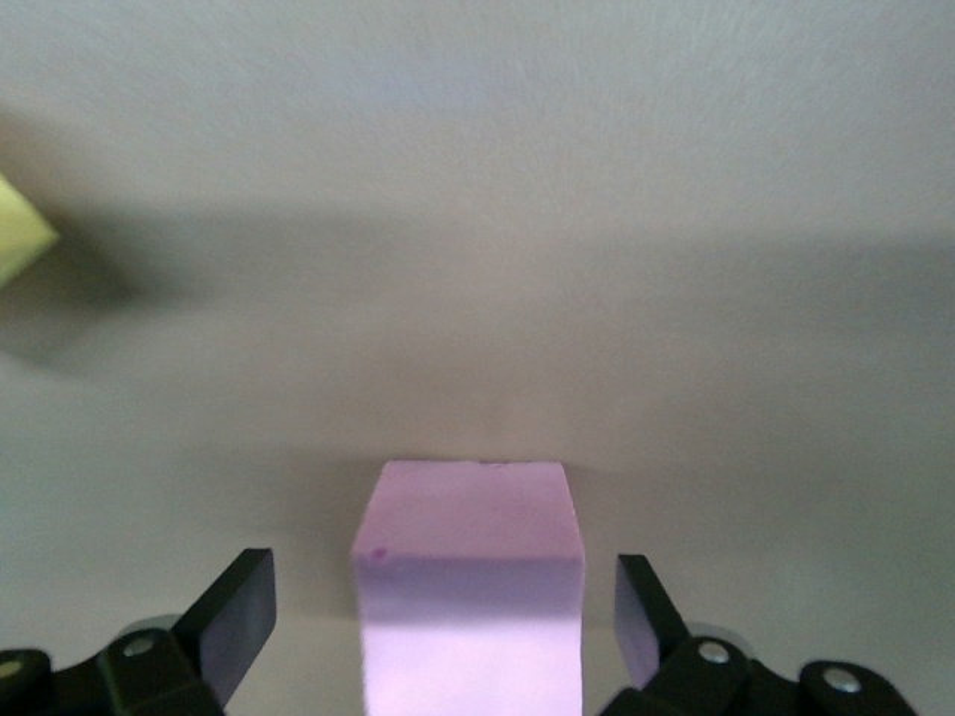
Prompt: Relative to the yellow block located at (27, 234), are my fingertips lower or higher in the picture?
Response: lower

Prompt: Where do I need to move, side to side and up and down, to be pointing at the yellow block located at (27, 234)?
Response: 125 millimeters to the left, 100 millimeters up

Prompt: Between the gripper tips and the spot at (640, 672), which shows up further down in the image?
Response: the spot at (640, 672)

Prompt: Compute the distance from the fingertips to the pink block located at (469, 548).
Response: 17 millimeters

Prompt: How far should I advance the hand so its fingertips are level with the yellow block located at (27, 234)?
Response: 15 millimeters

